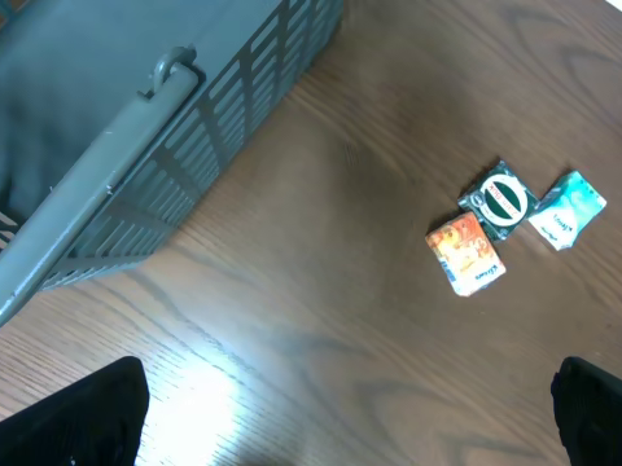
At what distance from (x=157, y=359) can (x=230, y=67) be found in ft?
0.993

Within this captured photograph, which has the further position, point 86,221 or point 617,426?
point 86,221

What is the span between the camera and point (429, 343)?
435 millimetres

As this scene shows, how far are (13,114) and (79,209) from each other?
1.103 ft

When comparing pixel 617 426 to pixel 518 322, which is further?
pixel 518 322

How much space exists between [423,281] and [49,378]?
1.220 ft

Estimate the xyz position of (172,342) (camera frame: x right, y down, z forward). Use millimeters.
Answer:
(-132, 106, 418)

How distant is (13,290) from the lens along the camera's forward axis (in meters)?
0.170

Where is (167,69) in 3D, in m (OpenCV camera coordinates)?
(-0.063, -0.073, 0.192)

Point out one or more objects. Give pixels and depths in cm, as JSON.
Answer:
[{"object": "basket", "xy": [125, 144], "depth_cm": 18.5}]

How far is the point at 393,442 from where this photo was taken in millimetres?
421

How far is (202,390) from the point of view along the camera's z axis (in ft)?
1.360

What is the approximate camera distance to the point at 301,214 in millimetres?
441

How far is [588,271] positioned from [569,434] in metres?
0.457

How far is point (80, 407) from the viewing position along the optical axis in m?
0.080

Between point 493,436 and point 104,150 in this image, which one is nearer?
point 104,150

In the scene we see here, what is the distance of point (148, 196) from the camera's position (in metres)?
0.271

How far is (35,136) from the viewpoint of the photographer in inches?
16.97
